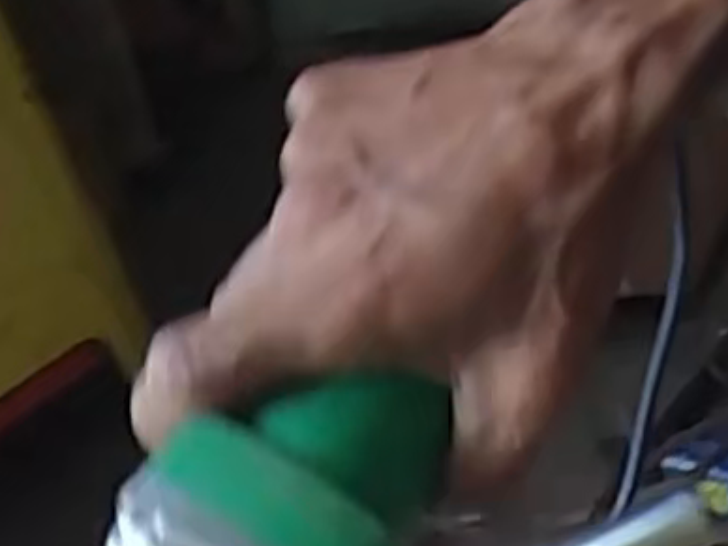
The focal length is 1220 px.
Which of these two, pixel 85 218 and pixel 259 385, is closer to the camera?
pixel 259 385

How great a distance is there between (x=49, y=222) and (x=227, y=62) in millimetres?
569

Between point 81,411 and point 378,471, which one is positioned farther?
point 81,411

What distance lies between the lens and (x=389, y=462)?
0.328 metres

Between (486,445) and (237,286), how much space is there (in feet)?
0.260

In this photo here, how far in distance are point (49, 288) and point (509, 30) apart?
2.079 feet

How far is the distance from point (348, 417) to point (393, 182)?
6.2 cm

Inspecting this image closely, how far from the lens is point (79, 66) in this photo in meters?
1.224

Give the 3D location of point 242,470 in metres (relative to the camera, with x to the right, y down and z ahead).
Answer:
(-0.029, 0.048, 0.300)

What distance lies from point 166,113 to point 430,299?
3.563 feet

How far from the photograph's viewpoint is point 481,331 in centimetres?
31.2

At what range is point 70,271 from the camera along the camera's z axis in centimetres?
90.9

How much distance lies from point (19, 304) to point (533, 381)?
2.120 feet

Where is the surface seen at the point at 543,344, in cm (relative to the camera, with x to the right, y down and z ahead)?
(4.6, 1.8, 30.8)

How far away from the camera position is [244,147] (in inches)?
57.47

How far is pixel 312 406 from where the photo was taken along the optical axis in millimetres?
314

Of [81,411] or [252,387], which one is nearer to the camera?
[252,387]

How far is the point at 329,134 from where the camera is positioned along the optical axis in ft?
1.063

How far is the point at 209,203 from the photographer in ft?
4.715

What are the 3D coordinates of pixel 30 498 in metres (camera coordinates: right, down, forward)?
(-0.238, 0.162, 0.896)

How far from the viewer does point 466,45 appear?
32.9 cm
